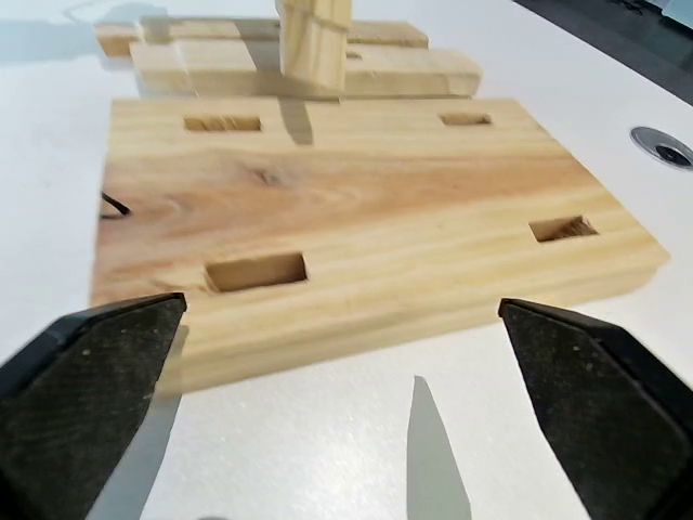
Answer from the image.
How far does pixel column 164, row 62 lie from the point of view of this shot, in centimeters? 19.1 cm
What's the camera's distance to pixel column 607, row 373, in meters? 0.061 m
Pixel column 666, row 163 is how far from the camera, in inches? 10.1 in
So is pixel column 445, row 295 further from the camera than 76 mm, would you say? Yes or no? yes
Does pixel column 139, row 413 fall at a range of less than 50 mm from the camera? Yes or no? no
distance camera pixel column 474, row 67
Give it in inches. 9.3 in
